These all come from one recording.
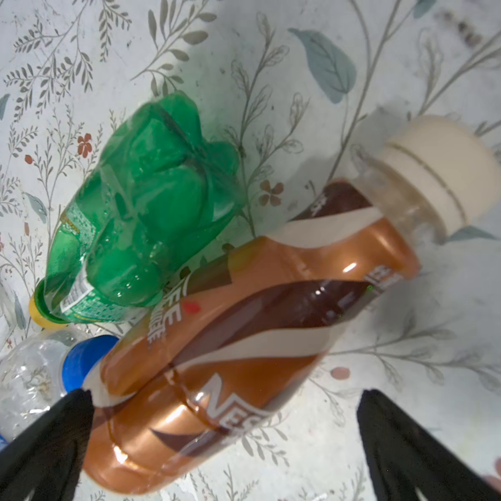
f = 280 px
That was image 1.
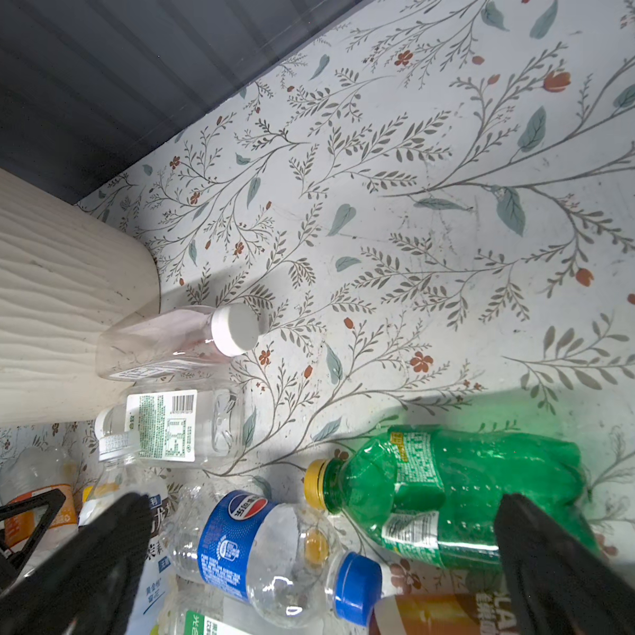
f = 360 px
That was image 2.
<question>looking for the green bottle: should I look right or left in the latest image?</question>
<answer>right</answer>
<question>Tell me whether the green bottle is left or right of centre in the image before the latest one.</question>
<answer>left</answer>
